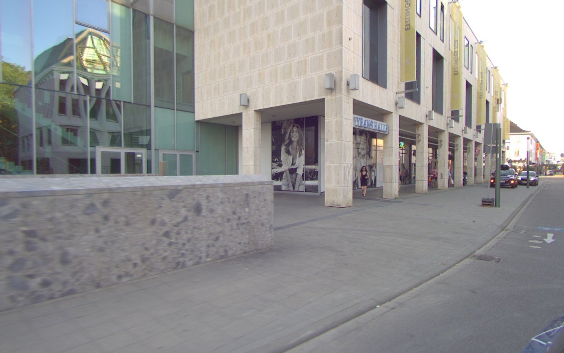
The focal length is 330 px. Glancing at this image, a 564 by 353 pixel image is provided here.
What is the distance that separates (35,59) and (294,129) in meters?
16.1

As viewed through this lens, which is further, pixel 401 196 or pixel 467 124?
pixel 467 124

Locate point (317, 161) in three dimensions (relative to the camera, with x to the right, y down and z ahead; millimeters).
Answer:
(1922, -775, 17370)

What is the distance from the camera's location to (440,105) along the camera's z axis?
76.5ft

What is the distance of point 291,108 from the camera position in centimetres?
1594

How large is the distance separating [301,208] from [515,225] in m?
6.57

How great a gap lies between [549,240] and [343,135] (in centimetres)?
703

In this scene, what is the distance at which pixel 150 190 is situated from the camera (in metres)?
4.63

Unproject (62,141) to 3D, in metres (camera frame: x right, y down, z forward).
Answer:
(-25.54, -3.98, 37.76)

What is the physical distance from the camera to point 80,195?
395 centimetres

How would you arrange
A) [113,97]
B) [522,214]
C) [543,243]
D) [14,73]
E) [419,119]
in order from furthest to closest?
[419,119], [113,97], [522,214], [543,243], [14,73]

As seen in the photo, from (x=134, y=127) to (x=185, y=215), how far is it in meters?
21.4

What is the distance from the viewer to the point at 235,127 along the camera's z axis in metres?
21.3

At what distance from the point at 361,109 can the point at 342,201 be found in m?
5.65

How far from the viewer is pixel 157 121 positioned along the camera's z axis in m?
17.2

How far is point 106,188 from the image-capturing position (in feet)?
13.7

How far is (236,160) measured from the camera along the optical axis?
21405 mm

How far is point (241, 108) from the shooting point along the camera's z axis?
16298 mm

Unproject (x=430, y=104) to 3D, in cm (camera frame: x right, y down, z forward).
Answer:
(943, -438, 2069)

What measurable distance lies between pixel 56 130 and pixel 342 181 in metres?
37.9

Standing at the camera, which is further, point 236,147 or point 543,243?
point 236,147

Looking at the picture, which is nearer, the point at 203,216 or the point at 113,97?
the point at 203,216

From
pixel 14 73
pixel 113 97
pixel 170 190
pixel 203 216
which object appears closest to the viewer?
pixel 14 73
